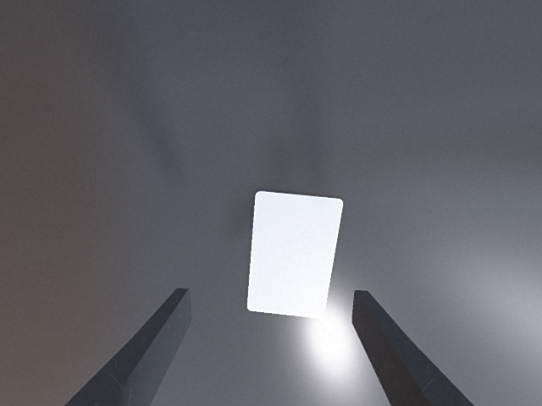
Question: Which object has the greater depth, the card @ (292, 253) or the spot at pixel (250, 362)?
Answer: The spot at pixel (250, 362).

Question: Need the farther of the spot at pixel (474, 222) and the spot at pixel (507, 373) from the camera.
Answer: The spot at pixel (507, 373).

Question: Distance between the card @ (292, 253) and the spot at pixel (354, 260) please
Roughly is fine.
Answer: 4 centimeters.

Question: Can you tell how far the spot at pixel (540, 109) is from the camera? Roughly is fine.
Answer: 11 centimeters.

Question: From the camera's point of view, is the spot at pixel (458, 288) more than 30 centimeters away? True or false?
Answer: False.

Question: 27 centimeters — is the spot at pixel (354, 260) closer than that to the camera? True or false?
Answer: True.

